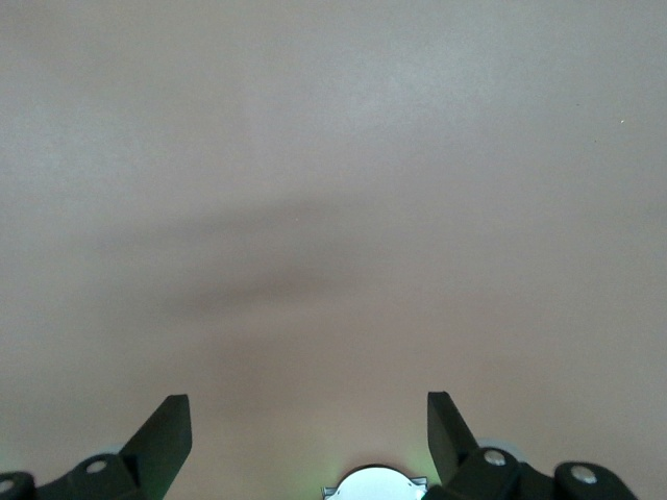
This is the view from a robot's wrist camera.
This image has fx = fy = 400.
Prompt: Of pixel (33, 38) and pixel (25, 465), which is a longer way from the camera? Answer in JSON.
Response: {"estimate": "pixel (25, 465)"}

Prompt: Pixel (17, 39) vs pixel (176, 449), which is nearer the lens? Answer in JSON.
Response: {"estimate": "pixel (176, 449)"}

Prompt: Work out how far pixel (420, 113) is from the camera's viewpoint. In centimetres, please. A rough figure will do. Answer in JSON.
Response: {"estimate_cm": 54}

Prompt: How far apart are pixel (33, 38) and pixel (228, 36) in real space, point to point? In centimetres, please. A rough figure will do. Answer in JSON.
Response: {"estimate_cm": 26}

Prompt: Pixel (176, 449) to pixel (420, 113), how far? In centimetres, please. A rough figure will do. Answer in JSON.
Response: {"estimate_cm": 51}

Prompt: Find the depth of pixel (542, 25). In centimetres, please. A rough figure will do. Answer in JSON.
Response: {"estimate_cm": 51}

